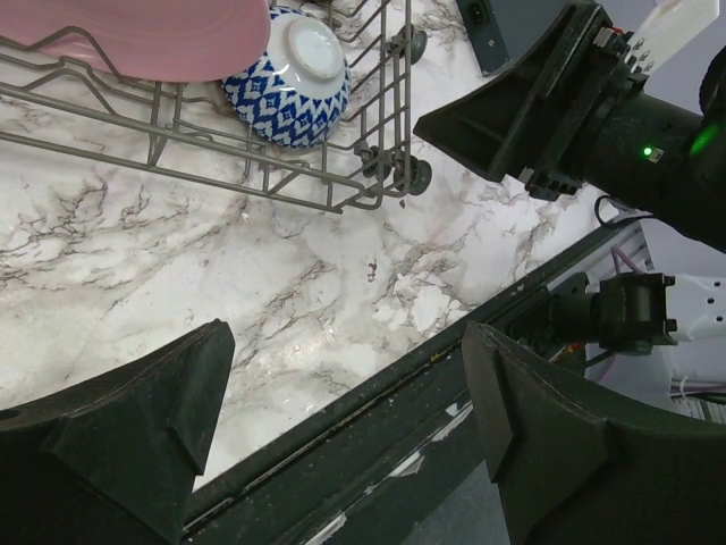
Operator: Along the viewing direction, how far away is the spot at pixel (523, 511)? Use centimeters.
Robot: Depth: 9.7 centimeters.
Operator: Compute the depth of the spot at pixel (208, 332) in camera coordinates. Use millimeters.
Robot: The spot at pixel (208, 332) sits about 130 millimeters away.
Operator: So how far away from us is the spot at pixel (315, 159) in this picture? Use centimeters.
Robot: Roughly 40.9 centimeters from the viewpoint.
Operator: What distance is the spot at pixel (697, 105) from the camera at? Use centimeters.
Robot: I'd estimate 64.7 centimeters.
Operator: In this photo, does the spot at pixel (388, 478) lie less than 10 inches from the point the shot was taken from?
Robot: No.
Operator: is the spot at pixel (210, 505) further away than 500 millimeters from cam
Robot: No.
